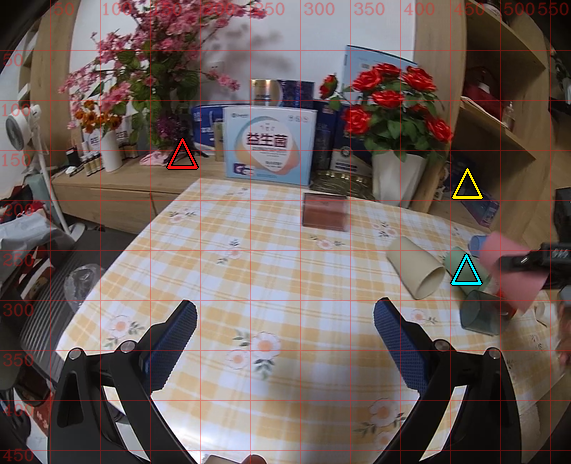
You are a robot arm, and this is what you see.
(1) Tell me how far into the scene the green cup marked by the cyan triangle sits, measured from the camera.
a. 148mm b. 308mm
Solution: b. 308mm
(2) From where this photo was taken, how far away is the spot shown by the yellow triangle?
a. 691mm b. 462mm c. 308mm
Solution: a. 691mm
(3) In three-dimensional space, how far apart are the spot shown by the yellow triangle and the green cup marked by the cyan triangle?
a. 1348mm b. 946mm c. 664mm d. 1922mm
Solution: c. 664mm
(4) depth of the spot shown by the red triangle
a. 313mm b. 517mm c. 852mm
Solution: c. 852mm
